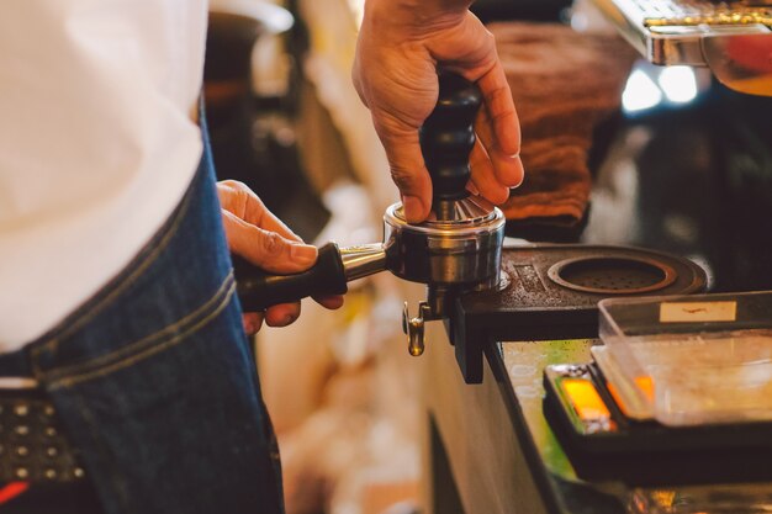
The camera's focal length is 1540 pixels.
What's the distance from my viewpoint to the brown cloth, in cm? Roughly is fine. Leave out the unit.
106
